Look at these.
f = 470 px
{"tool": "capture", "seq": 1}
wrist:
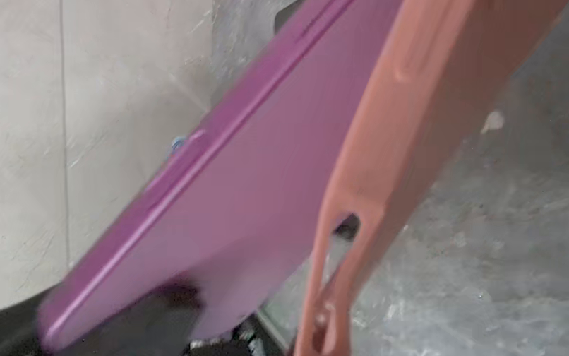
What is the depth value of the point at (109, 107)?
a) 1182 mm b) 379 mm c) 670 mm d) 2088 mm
c) 670 mm
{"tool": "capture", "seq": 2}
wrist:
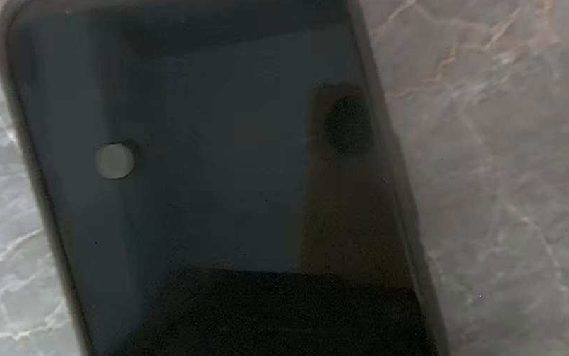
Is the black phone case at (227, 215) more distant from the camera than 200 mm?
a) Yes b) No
b) No
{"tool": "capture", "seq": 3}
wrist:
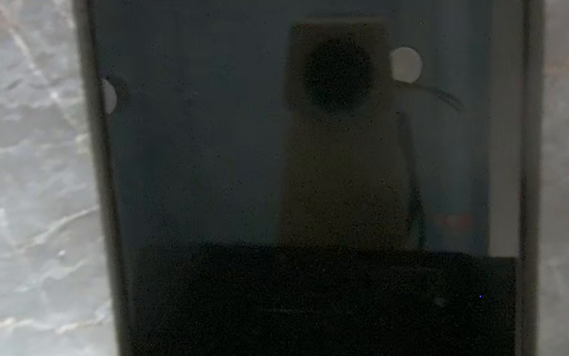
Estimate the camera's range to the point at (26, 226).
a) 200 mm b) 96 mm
b) 96 mm
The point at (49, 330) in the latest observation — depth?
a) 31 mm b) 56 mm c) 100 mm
c) 100 mm
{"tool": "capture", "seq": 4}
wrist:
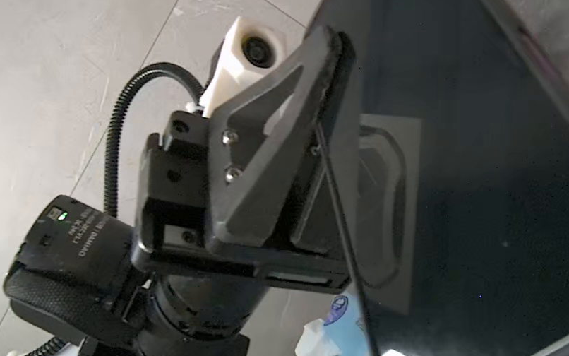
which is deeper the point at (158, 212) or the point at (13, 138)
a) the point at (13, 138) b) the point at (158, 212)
a) the point at (13, 138)
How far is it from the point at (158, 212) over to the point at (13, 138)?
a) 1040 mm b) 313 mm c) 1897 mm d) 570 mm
d) 570 mm
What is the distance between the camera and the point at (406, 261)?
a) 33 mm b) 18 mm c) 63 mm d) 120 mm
d) 120 mm
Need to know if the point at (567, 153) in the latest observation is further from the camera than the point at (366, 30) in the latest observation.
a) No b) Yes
a) No
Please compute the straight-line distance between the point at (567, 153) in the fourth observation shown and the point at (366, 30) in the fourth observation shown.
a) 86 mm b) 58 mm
a) 86 mm
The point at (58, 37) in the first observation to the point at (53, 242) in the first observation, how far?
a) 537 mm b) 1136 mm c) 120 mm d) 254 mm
d) 254 mm
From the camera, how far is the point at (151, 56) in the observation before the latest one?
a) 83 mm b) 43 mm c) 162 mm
a) 83 mm
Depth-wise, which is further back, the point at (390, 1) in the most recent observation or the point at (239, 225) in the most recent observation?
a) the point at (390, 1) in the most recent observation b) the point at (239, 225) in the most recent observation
b) the point at (239, 225) in the most recent observation
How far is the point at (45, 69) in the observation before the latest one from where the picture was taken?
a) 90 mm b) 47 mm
a) 90 mm
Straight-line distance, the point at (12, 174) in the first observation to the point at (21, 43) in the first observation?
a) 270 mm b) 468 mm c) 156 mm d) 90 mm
c) 156 mm
